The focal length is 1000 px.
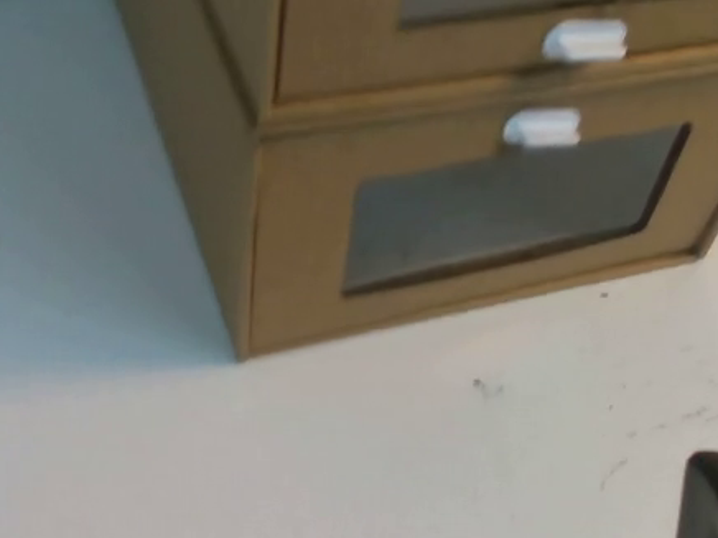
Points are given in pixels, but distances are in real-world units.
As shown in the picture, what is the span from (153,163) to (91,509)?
0.699 feet

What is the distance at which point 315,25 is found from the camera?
0.355 m

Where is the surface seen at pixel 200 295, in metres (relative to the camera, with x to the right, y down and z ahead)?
(-0.078, 0.013, 0.494)

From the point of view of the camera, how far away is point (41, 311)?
0.479 m

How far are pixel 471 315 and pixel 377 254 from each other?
0.238ft

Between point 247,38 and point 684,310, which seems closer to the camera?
point 247,38

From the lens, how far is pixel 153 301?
48.8 centimetres

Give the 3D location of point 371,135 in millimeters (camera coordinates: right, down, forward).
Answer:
(5, -53, 401)

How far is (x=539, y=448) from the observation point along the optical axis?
0.458 m

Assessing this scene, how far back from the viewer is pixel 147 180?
546 millimetres

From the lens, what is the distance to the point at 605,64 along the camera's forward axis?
418mm

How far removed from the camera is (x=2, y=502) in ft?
1.339

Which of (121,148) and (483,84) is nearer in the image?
(483,84)

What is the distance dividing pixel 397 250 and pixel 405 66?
0.113 metres

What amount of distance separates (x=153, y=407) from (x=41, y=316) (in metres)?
0.075

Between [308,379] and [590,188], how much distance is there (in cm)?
16.7

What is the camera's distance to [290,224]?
421 millimetres

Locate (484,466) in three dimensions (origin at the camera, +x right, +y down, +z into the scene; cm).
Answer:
(5.7, 9.0, 44.8)

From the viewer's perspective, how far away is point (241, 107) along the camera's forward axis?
1.282ft

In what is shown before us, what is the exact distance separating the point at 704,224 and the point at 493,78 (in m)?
0.200
